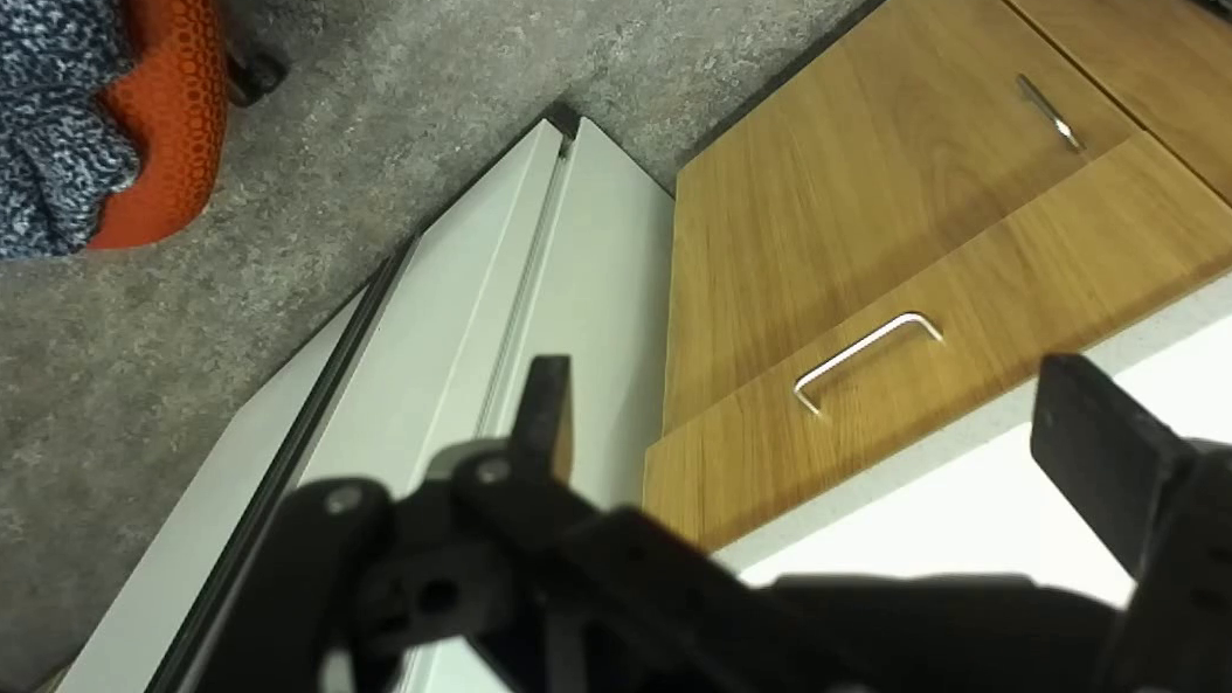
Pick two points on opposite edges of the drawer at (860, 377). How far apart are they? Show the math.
Physical size ≈ 45.3 cm
Opposite edges: (646, 495), (1207, 188)
Size in pixels = sqrt((1207 - 646)^2 + (495 - 188)^2) = 640 px
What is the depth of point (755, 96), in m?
1.287
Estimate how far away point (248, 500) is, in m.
0.987
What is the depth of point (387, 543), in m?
0.106
